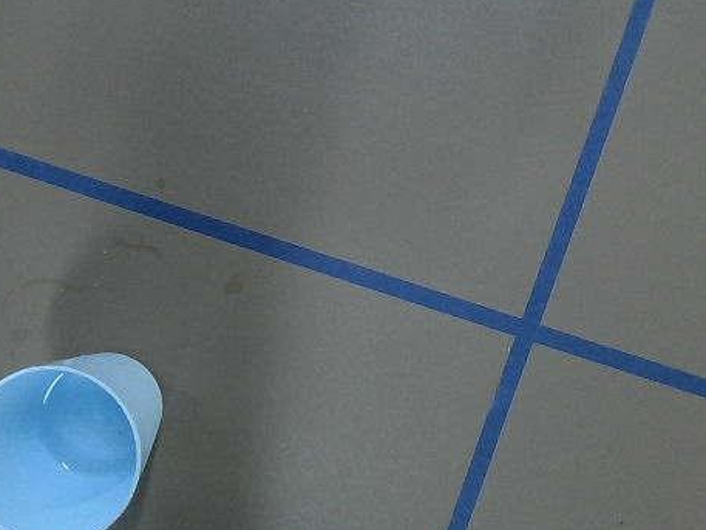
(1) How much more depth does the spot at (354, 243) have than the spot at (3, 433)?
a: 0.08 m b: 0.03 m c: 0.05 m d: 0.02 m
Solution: c
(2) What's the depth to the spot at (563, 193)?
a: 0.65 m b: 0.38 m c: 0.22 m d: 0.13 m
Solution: b
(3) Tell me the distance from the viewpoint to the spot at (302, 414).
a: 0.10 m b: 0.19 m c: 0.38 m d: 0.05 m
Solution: c
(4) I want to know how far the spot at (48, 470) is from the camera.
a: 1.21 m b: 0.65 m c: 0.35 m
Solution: c
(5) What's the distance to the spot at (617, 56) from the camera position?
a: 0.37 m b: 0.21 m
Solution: a
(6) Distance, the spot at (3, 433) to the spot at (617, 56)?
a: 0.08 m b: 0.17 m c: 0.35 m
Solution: c
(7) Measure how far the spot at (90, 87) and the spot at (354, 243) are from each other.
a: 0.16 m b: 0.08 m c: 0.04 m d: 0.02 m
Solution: a
